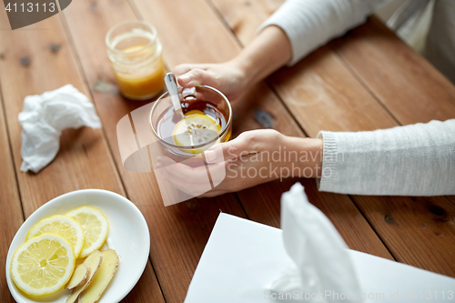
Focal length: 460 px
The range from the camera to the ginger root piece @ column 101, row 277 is 0.422 m.
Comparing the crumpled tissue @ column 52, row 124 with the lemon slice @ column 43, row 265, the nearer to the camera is the lemon slice.
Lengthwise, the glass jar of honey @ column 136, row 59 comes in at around 0.097 m.
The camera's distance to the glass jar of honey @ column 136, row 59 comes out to 0.544 m.
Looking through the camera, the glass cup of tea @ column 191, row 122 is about 0.478 m away.
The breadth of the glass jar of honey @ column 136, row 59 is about 0.063 m.
